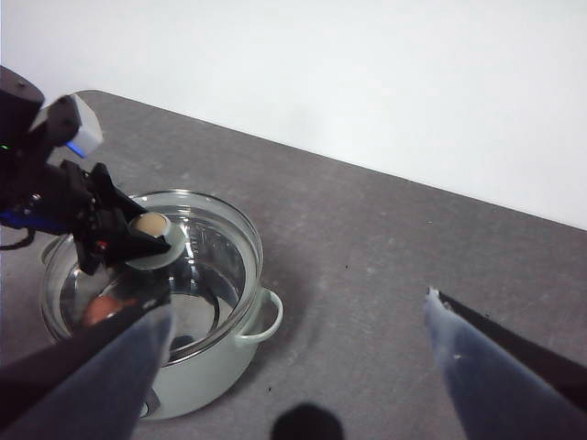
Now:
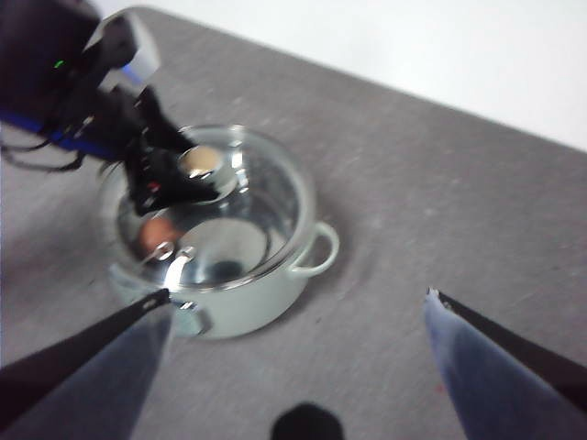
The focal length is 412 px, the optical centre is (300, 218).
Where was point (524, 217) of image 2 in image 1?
[455, 270]
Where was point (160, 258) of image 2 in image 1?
hidden
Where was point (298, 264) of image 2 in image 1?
[246, 331]
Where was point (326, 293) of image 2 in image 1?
[276, 359]
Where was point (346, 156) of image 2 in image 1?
[291, 222]
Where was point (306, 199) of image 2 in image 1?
[251, 268]
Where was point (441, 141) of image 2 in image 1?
[377, 204]
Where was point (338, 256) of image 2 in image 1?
[285, 319]
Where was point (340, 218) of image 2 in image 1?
[288, 283]
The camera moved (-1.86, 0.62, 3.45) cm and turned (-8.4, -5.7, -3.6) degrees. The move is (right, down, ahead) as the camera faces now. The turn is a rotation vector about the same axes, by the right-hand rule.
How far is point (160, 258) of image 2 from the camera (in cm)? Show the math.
In image 1: hidden, so can't triangulate
Estimated depth ≈ 45.5 cm
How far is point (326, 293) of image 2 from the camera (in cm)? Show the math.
In image 1: (276, 359)
Lens distortion: small
Without the rotation = (276, 359) rotated by (8.4, 5.7, 3.6) degrees = (311, 294)
Shift in x = 311 − 326 = -15 px
Pixels from centre = 311 − 300 = 11 px
Depth = (focal length × move right − pixels from centre × move ahead) / shift = (412 × (-1.86) − 11 × 3.45) / (-15) = (-766.32 − 37.95) / (-15) = -804.27 / (-15) = 53.6 cm
